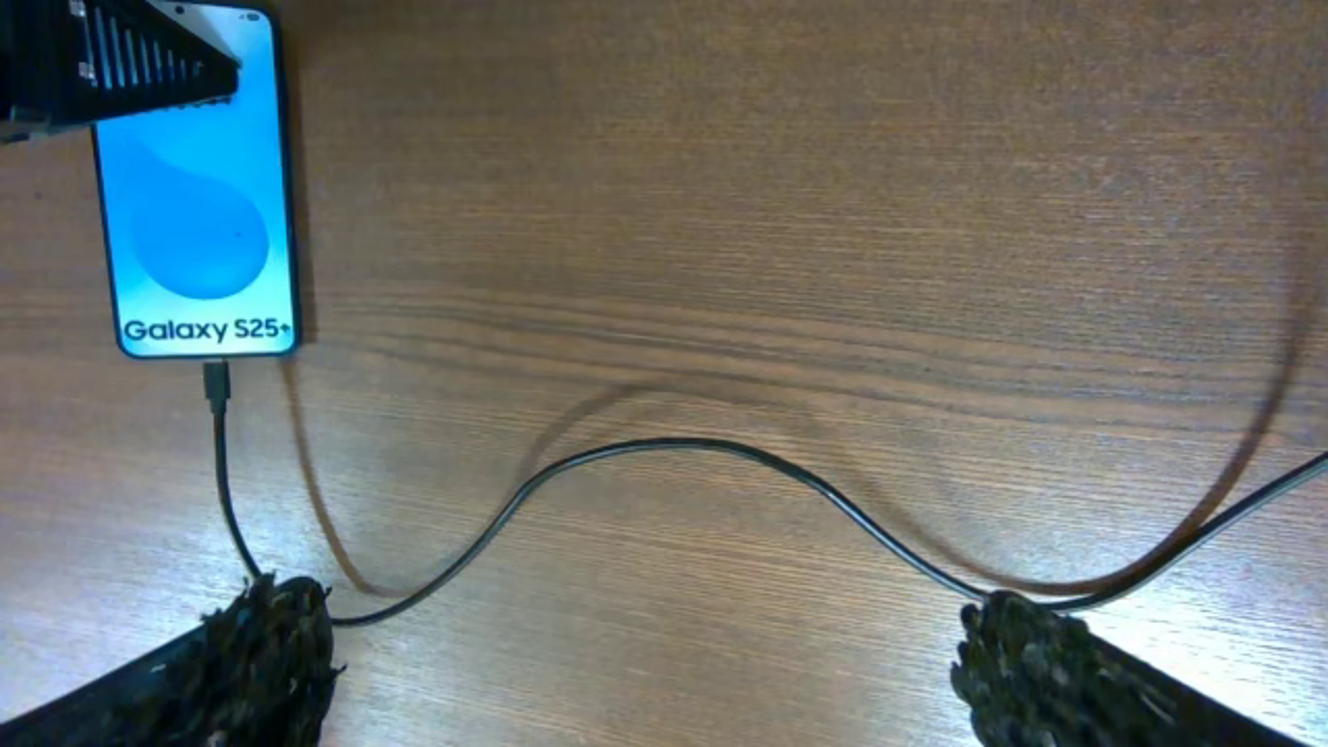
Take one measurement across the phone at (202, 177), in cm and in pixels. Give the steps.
Actual size ~ 8.3 cm
Opposite edges: (100, 184), (287, 173)
Apparent size = sqrt((287 - 100)**2 + (184 - 173)**2) = 187 px
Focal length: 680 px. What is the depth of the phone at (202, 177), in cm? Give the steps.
Distance from the camera = focal length * actual size / apparent size = 680 * 8.3 / 187 = 30.2 cm
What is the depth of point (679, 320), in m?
0.284
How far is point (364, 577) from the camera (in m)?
0.341
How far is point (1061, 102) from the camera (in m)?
0.240
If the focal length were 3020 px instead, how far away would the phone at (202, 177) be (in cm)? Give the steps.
Distance from the camera = focal length * actual size / apparent size = 3020 * 8.3 / 187 = 134.0 cm
